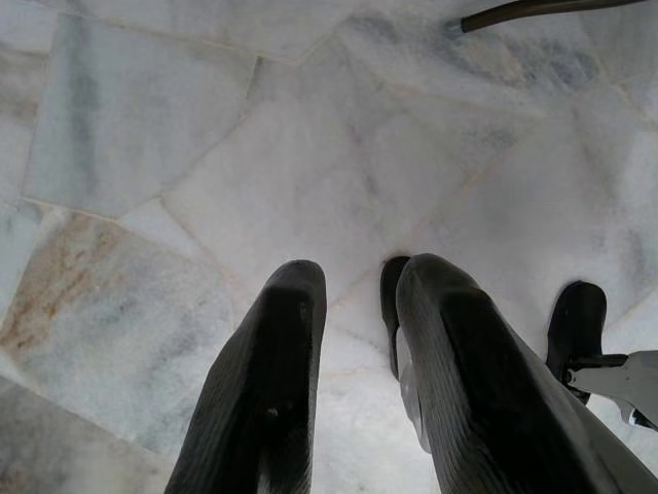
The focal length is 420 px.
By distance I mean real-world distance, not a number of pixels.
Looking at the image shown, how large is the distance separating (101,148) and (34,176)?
0.127 meters

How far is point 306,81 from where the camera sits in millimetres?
669

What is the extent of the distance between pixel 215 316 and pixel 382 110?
425 mm

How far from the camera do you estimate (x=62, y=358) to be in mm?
700

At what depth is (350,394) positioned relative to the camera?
26.32 inches

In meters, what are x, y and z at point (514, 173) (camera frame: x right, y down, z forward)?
(0.284, -0.113, 0.653)

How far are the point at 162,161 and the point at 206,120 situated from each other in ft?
0.317

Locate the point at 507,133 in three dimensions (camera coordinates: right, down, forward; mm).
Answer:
(273, -176, 653)

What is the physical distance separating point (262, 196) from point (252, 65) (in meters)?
0.211

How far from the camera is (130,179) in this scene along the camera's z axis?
2.257ft

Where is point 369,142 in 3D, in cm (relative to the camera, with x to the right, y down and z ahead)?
(5.8, -16.3, 66.3)

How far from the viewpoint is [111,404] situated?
695 millimetres

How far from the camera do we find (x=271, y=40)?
67.2 centimetres

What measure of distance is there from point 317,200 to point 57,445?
60.1 cm

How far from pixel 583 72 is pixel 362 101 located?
1.134 feet

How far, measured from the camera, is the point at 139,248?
0.688 metres

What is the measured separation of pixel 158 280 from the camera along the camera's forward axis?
0.686m

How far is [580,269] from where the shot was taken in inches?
25.70
